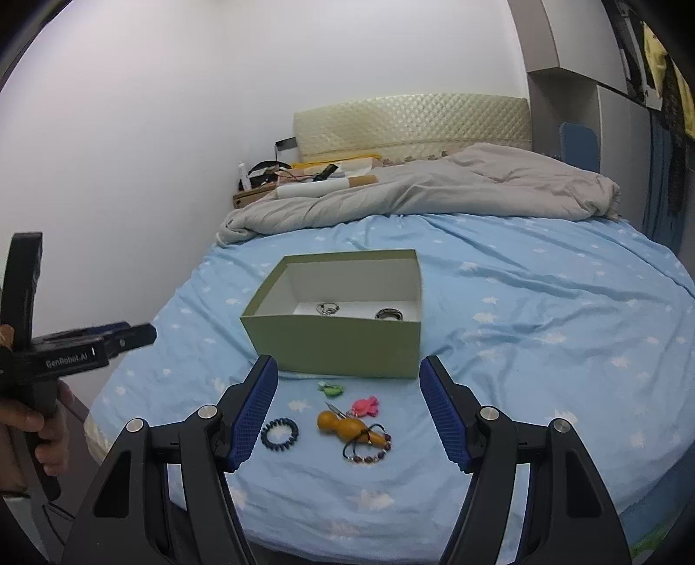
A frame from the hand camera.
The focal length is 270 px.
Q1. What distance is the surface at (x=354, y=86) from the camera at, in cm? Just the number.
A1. 150

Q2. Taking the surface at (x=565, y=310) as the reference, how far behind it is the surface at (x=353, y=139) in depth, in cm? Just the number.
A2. 130

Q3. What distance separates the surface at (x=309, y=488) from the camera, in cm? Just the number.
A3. 24

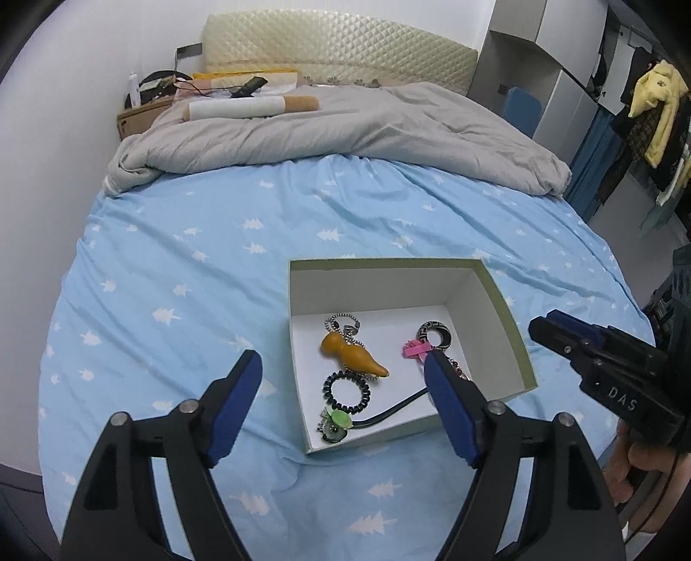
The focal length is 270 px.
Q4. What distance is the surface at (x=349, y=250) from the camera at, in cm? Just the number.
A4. 42

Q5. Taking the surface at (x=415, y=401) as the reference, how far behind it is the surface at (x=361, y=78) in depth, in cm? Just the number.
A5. 97

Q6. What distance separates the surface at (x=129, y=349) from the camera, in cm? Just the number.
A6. 26

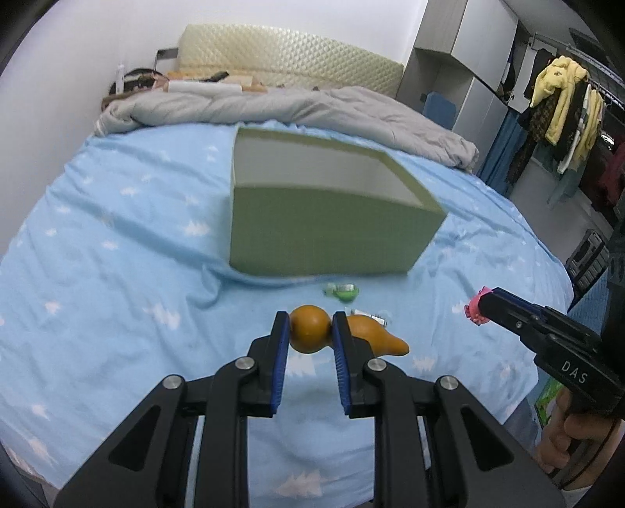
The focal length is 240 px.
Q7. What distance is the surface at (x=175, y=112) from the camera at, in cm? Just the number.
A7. 53

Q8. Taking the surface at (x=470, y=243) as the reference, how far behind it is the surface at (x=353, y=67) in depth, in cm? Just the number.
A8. 97

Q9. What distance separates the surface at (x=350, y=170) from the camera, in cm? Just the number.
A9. 38

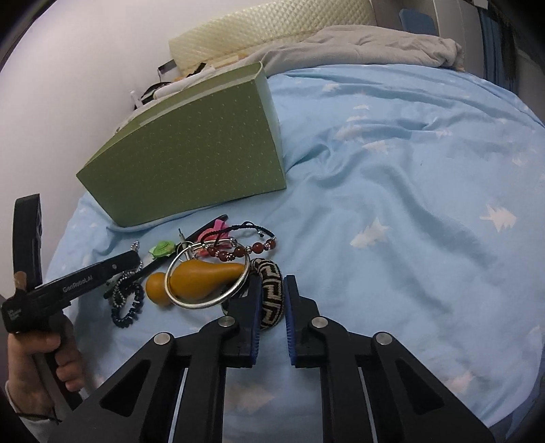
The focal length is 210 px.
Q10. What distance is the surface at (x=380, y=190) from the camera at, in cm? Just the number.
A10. 16

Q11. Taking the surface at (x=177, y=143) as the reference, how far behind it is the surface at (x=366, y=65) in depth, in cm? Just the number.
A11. 31

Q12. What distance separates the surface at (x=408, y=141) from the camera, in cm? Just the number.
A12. 19

